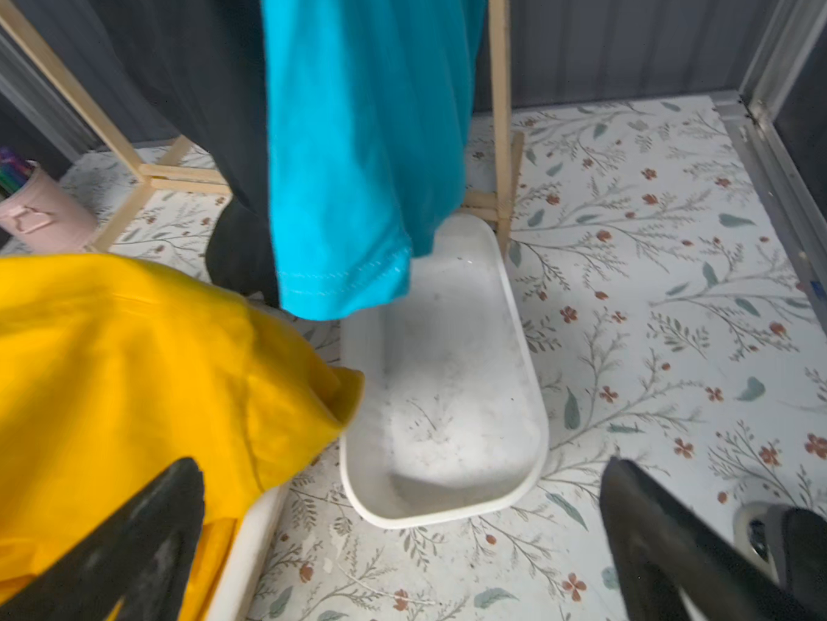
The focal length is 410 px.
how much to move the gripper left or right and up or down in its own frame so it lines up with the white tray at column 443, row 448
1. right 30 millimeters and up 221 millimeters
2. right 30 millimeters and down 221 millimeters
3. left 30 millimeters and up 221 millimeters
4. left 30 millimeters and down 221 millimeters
2
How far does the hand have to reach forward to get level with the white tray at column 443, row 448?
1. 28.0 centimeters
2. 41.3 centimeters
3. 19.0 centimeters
3
